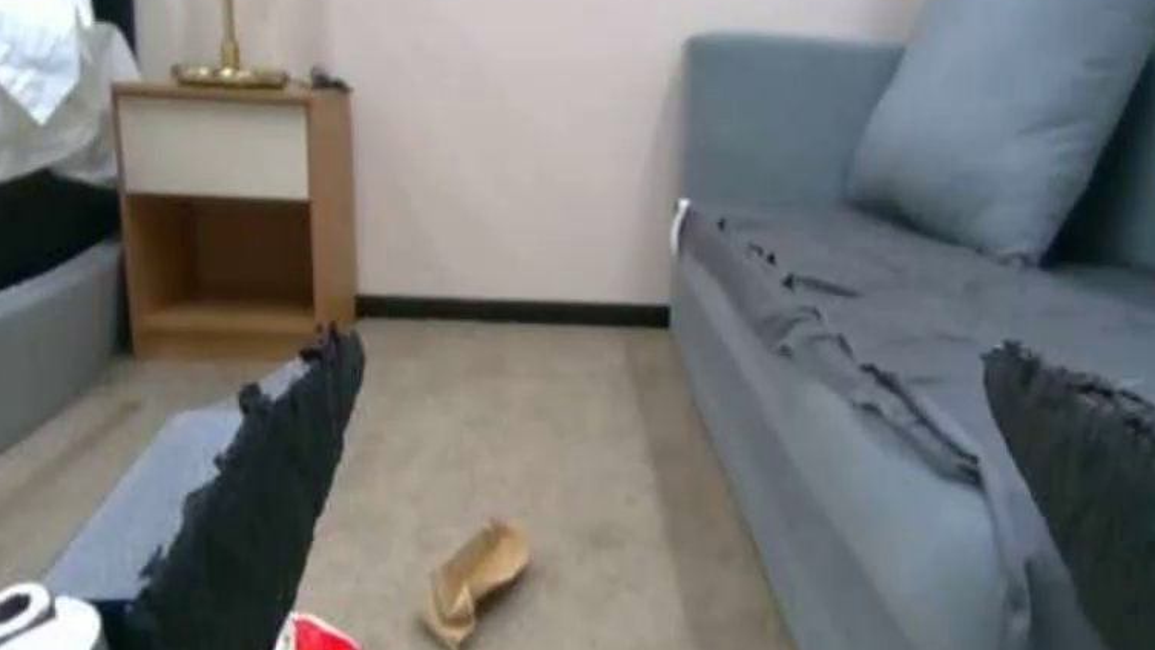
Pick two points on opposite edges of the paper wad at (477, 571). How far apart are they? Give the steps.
Actual size ≈ 15.5 cm
Edges: (431, 630), (512, 529)
Size in pixels = √((512 − 431)² + (630 − 529)²) = 129 px
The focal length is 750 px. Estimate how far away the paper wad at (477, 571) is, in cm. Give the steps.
Depth = focal length × actual size ÷ size in pixels = 750 × 15.5 ÷ 129 = 90.1 cm
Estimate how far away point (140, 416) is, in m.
1.35
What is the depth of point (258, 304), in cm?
173.5
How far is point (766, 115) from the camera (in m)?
1.76
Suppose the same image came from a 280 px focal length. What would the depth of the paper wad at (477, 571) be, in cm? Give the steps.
Depth = focal length × actual size ÷ size in pixels = 280 × 15.5 ÷ 129 = 33.6 cm
